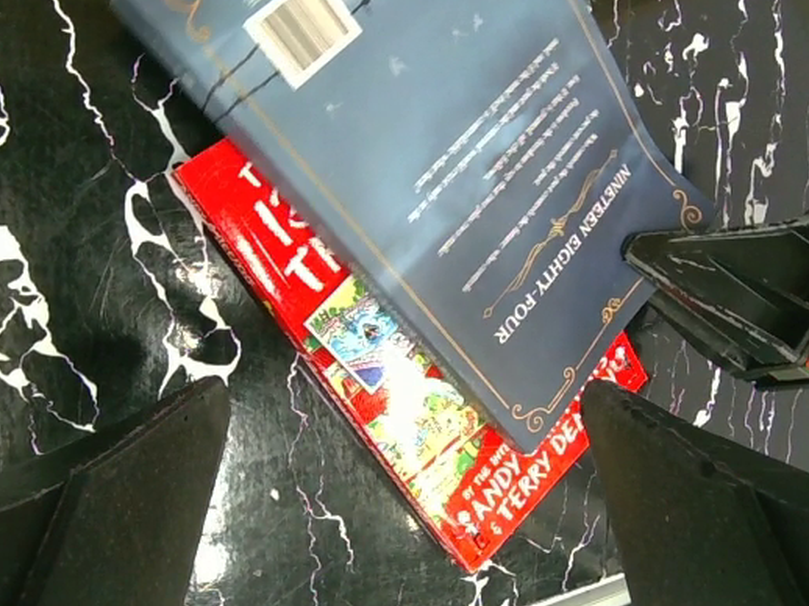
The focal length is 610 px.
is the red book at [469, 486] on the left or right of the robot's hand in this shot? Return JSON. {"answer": "right"}
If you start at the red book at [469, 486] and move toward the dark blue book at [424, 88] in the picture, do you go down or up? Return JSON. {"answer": "up"}
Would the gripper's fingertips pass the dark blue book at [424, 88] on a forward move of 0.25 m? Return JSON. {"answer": true}
